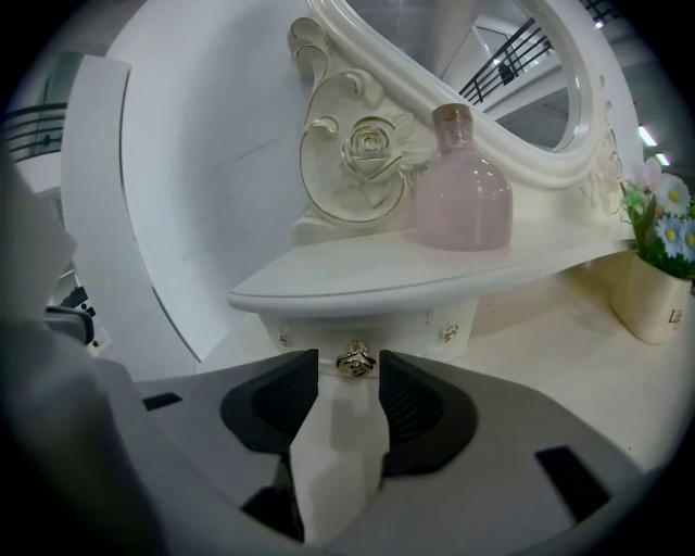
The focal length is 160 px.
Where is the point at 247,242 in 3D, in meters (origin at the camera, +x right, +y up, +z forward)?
(-0.176, 0.055, 0.255)

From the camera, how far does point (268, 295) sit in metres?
0.094

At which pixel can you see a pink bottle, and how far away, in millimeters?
[464, 191], 87 millimeters

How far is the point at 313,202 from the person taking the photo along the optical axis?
0.584 feet

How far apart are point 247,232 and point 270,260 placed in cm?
6.3

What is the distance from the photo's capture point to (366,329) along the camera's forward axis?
10.6cm

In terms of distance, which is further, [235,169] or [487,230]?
[235,169]

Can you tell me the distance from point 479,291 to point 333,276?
84 mm

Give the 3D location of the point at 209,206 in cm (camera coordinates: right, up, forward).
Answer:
(-26.2, 12.7, 24.0)

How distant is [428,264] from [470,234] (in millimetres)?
39

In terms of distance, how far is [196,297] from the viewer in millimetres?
343

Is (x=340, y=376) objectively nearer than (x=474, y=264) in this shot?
No

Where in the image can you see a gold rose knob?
[355,359]

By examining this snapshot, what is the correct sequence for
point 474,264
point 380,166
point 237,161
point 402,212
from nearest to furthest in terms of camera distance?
point 474,264
point 380,166
point 402,212
point 237,161

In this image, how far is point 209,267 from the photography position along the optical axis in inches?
11.57

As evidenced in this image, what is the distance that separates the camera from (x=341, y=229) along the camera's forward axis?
18.8 centimetres

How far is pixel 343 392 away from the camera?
0.370ft

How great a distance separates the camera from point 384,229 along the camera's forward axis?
0.180 meters

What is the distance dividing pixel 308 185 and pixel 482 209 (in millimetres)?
168
